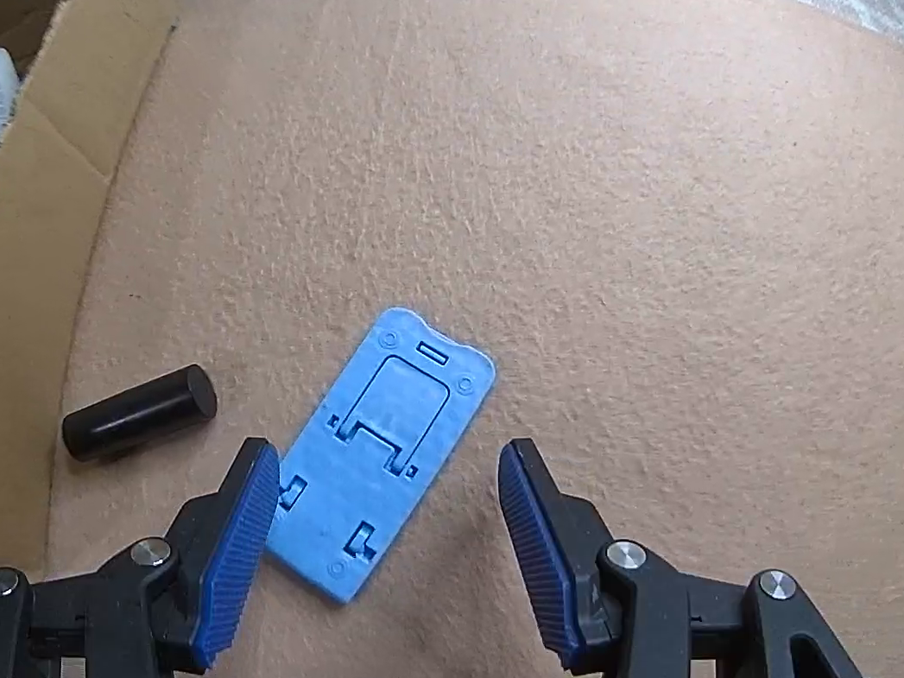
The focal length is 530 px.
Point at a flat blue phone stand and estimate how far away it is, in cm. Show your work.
Position in the image: (384, 465)
Edge pixels: (312, 414), (428, 489)
Size in the image = √((428 − 312)² + (489 − 414)²) = 138 px
Real size ≈ 3.7 cm
Distance from the camera = focal length × real size ÷ size in the image = 530 × 3.7 ÷ 138 = 14.2 cm
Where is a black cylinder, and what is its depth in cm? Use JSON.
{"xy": [138, 414], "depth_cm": 14.1}
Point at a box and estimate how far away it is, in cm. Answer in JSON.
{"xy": [38, 250], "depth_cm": 14.3}
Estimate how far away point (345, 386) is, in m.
0.143
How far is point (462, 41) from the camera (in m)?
0.182
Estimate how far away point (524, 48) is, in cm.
17.7
